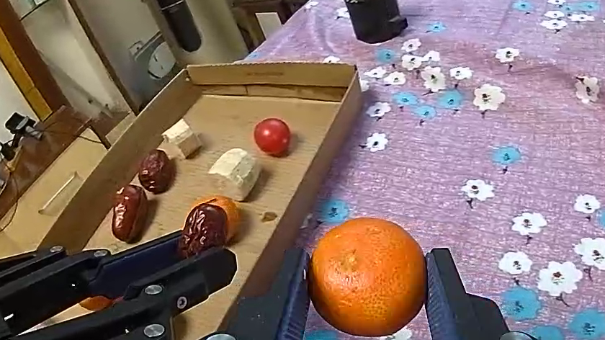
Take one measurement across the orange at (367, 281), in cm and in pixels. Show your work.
True size ~ 3.2 cm
Opposite edges: (367, 217), (367, 337)
Size in pixels = 337 - 217 = 120 px
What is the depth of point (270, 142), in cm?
35.4
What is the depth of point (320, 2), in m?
0.561
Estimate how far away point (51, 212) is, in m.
1.455
